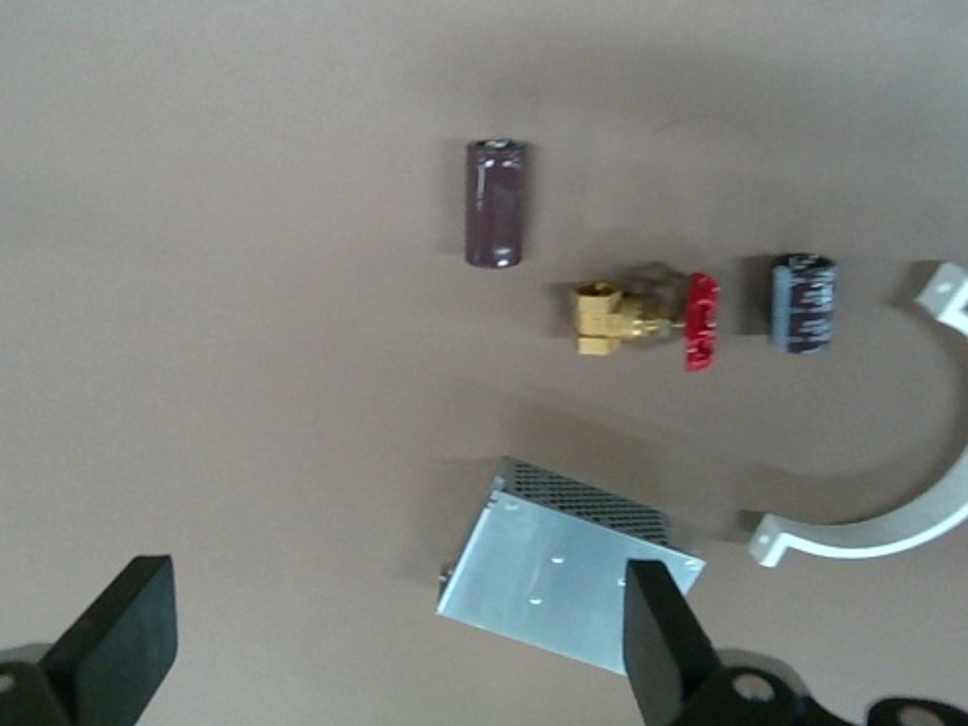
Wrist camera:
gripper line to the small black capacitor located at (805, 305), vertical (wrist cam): Up by 4.6 cm
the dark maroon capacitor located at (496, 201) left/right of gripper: Right
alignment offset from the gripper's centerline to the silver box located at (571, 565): Right by 8.2 cm / down by 10.8 cm
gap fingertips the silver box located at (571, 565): 30.1 cm
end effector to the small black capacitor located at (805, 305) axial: 22.7 cm
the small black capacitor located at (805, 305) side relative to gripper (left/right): Right
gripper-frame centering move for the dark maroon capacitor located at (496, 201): Right by 3.5 cm / up by 9.8 cm
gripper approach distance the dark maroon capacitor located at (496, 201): 22.5 cm
